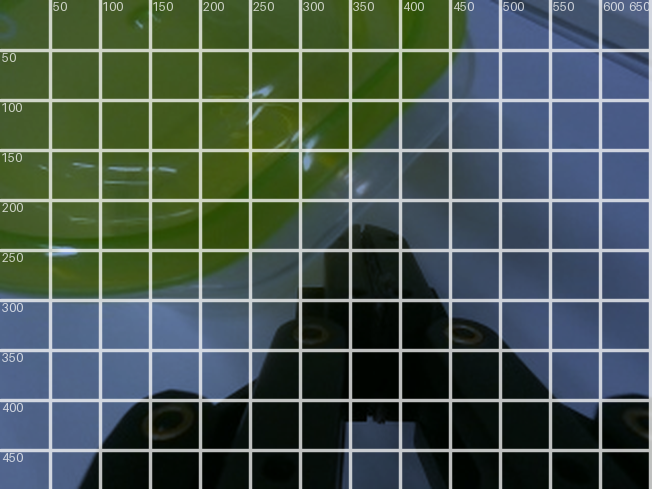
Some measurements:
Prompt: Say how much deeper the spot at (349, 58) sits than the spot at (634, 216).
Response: 2.3 cm

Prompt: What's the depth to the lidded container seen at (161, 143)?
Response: 12.5 cm

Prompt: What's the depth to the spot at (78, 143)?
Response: 12.9 cm

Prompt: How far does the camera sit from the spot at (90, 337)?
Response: 11.5 cm

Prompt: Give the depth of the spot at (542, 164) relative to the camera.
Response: 12.7 cm

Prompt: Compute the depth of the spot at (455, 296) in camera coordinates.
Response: 11.2 cm

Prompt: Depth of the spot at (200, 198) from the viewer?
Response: 11.0 cm

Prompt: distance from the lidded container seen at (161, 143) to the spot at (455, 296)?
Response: 9.1 cm

